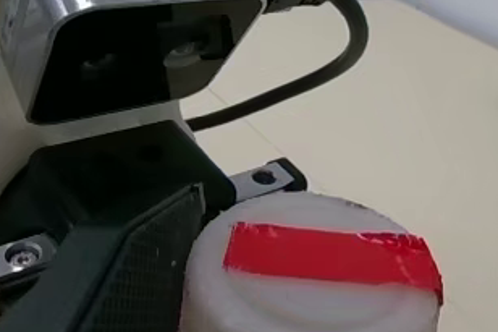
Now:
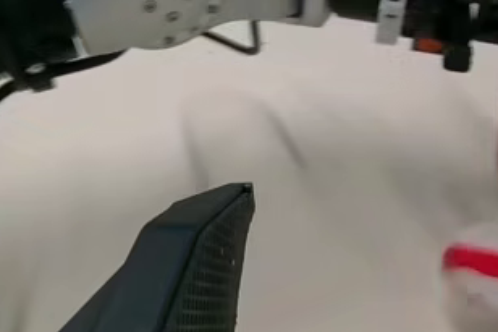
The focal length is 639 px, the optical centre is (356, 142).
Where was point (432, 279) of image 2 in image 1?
out of view
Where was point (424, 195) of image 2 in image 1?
hidden
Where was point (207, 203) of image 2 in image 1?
on the gripper
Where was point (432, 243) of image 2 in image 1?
hidden
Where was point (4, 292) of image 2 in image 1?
out of view
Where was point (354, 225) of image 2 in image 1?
hidden
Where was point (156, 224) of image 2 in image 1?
on the gripper
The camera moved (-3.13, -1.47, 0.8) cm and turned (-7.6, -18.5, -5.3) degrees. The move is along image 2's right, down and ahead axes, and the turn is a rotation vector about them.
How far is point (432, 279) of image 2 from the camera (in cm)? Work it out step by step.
In image 1: out of view, so can't triangulate
Depth by eye ≈ 31.8 cm
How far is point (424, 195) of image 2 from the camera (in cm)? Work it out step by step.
In image 1: hidden, so can't triangulate
Depth by eye ≈ 37.1 cm
